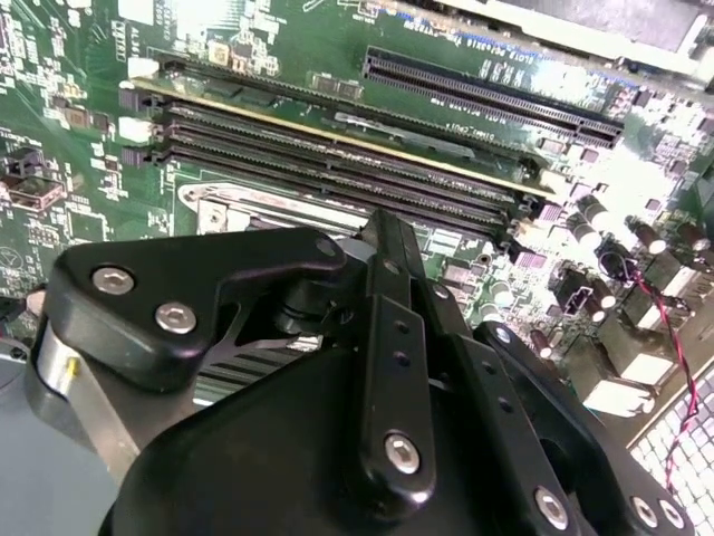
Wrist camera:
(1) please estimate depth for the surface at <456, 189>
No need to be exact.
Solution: 0.17 meters
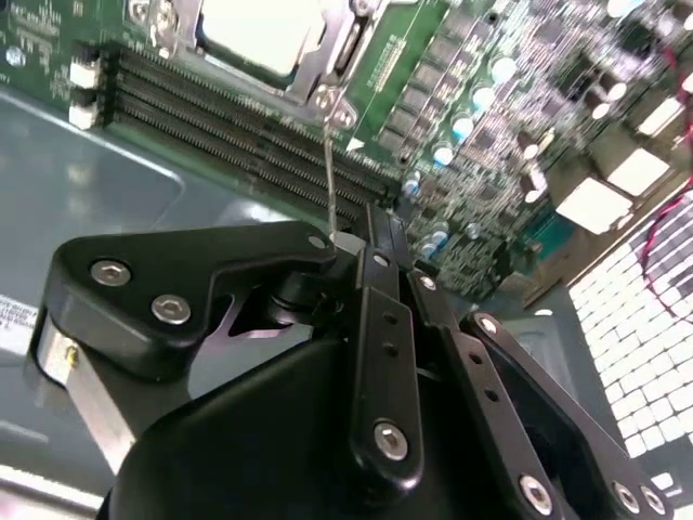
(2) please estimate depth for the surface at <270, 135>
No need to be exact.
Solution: 0.20 meters
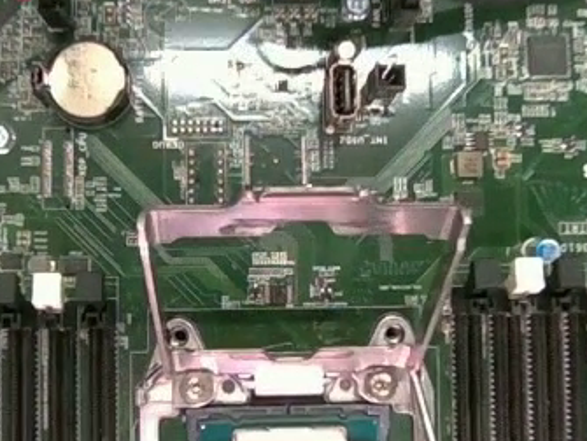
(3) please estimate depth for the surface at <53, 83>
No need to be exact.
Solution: 0.17 meters
